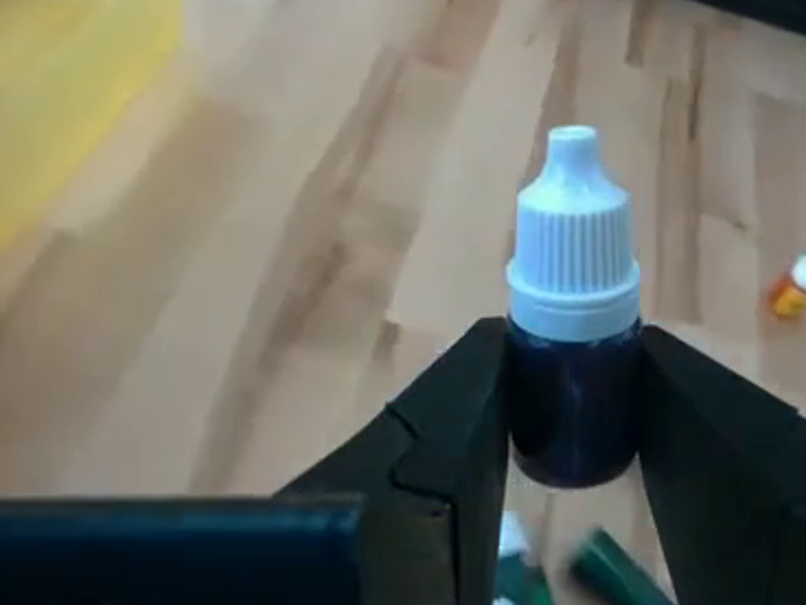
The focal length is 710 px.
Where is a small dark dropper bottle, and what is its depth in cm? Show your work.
Position in the image: (574, 272)
Edges: (570, 128), (577, 487)
Size in pixels = sqrt((577 - 570)**2 + (487 - 128)**2) = 359 px
Actual size ~ 4.6 cm
Distance = focal length * actual size / size in pixels = 710 * 4.6 / 359 = 9.1 cm
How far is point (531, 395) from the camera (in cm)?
9.1
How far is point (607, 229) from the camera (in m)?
0.09
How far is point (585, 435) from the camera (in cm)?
9.1
